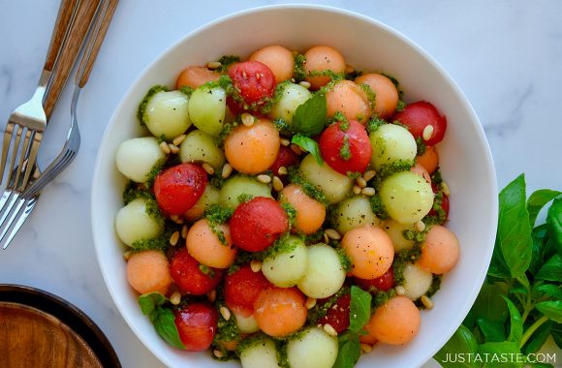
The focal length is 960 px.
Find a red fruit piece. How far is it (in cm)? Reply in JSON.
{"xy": [258, 224], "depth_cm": 46.8}
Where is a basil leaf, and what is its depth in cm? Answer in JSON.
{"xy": [515, 228], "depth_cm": 51.6}
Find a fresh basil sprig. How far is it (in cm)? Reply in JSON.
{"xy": [161, 318], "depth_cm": 50.3}
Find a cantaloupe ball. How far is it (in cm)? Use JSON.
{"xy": [394, 322], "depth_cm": 49.8}
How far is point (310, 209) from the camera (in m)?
0.483
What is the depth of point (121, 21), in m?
0.543
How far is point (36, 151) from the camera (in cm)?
53.3
